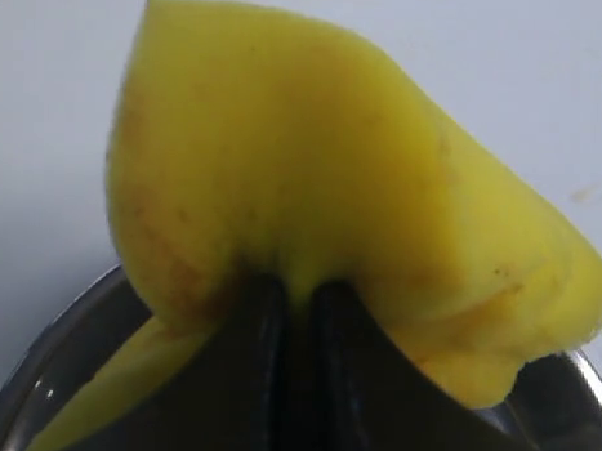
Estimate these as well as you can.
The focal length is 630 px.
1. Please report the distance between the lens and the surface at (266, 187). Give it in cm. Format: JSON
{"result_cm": 13.0}
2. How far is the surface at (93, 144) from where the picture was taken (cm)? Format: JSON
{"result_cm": 31.6}
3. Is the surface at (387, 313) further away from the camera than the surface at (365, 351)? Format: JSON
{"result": true}
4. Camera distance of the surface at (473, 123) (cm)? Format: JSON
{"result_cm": 36.0}
